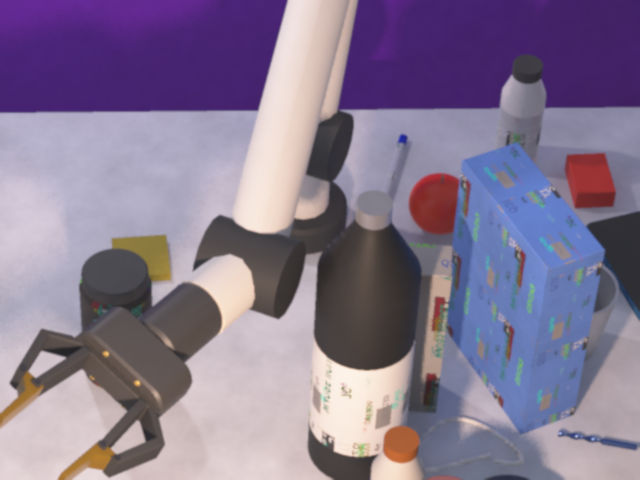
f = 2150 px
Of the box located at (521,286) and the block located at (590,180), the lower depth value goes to the box.
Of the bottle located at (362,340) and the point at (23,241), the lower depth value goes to the bottle located at (362,340).
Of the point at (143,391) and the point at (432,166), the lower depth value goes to the point at (143,391).
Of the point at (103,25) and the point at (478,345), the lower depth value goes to the point at (478,345).
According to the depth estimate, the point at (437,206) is 2.12m from the camera.
